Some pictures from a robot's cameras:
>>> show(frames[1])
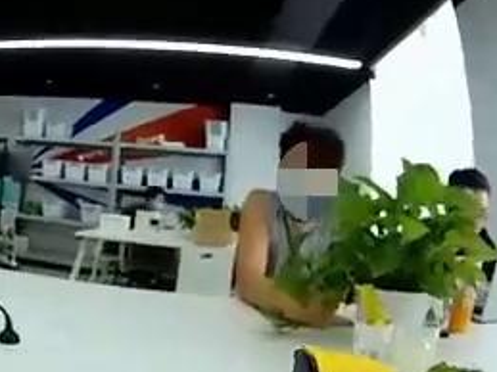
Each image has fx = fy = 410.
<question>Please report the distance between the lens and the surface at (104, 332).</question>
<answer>Around 2.2 feet.</answer>
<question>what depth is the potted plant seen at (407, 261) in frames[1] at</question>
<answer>Around 2.2 feet.</answer>
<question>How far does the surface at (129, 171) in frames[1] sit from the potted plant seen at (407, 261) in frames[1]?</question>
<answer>Roughly 15.0 feet in a straight line.</answer>
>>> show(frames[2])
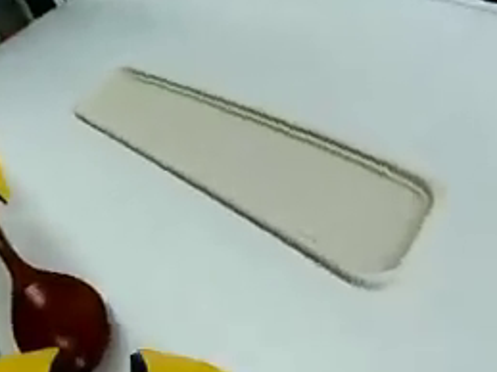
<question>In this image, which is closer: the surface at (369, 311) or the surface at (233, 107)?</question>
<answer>The surface at (369, 311).</answer>
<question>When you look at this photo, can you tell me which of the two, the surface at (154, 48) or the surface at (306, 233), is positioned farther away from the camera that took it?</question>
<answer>The surface at (154, 48) is further away.</answer>
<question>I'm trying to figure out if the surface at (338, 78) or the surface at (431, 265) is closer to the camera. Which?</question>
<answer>Should be the surface at (431, 265).</answer>
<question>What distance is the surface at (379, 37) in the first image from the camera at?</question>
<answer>I'd estimate 12.3 feet.</answer>
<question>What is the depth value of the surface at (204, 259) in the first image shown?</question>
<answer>Approximately 9.3 feet.</answer>
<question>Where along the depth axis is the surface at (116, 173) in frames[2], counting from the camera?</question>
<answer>0.7 feet from the camera.</answer>
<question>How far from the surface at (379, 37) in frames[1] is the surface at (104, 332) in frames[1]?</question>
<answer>They're about 12.7 feet apart.</answer>
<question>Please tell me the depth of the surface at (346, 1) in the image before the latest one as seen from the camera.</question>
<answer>The depth is 10.2 feet.</answer>
